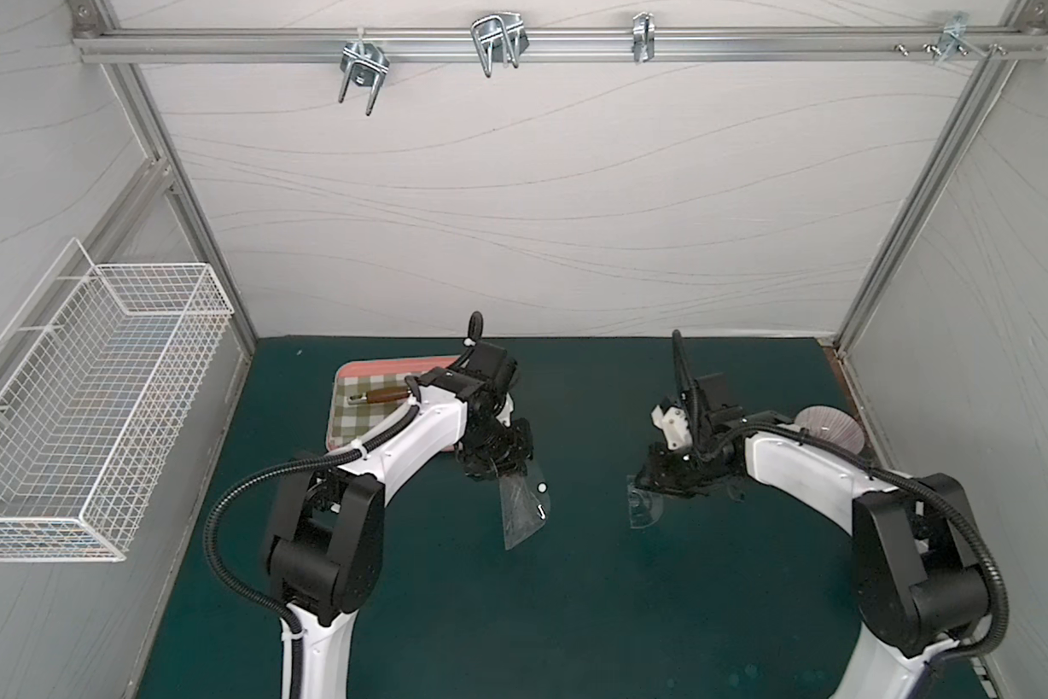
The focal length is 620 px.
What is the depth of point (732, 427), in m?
0.719
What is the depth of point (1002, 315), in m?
0.872
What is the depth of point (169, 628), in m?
0.888
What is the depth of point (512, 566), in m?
0.948
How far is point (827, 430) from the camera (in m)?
1.075
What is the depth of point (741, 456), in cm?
70.7
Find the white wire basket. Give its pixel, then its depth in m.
(54, 441), 0.693 m
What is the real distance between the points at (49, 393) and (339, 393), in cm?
48.4
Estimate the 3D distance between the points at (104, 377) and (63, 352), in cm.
5.1
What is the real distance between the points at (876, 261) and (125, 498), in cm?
119.4
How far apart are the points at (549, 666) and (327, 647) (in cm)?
36.2
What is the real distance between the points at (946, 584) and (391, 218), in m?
0.917
